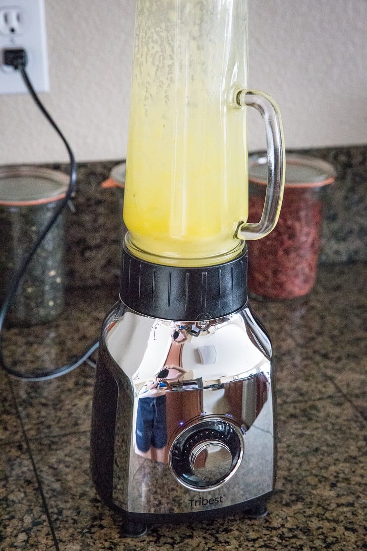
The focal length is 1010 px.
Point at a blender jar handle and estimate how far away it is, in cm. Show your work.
Location: (273, 164)
Edges: (264, 236), (266, 94)
Apparent size = sqrt((266 - 264)**2 + (236 - 94)**2) = 142 px
Physical size ~ 10.9 cm
Depth = focal length * physical size / apparent size = 1010 * 10.9 / 142 = 77.5 cm
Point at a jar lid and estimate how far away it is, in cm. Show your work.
Location: (293, 171)
Edges: (249, 167), (336, 173)
Apparent size = sqrt((336 - 249)**2 + (173 - 167)**2) = 87 px
Physical size ~ 10.0 cm
Depth = focal length * physical size / apparent size = 1010 * 10.0 / 87 = 116.1 cm
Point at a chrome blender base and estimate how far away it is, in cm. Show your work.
Location: (183, 410)
Edges: (176, 520), (192, 274)
Apparent size = sqrt((192 - 176)**2 + (520 - 274)**2) = 247 px
Physical size ~ 19.9 cm
Depth = focal length * physical size / apparent size = 1010 * 19.9 / 247 = 81.4 cm
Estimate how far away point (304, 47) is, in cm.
116.5
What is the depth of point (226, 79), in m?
0.76
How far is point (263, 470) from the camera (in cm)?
83.9
